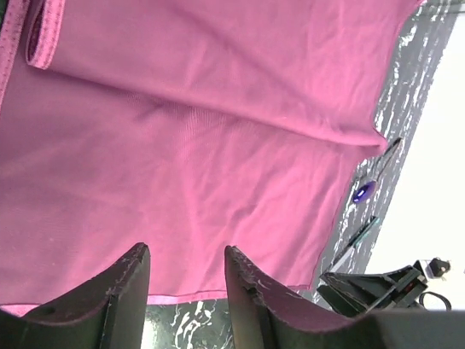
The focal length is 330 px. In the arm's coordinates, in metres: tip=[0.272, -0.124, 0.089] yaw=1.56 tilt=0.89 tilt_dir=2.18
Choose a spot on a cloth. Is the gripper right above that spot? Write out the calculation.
Cloth: pixel (188, 128)
Going straight down, the gripper lands at: (94, 202)
Gap right in the picture ≈ 0.079 m
Gap up in the picture ≈ 0.036 m
Picture right, in the arm's axes = (cos(yaw), sin(yaw)) = (cos(1.56), sin(1.56)) = (0.011, 1.000)
Picture up, in the arm's axes = (-sin(yaw), cos(yaw)) = (-1.000, 0.011)
Move = gap right · picture right + gap up · picture up = 0.079 · (0.011, 1.000) + 0.036 · (-1.000, 0.011) = (-0.035, 0.079) m
Target = tip + move = (0.272, -0.124) + (-0.035, 0.079) = (0.237, -0.045) m
Length of the move = √((-0.035)² + 0.079²) = 0.086 m
Lined up (within 0.02 m)? 0.086 ≥ 0.02, so no
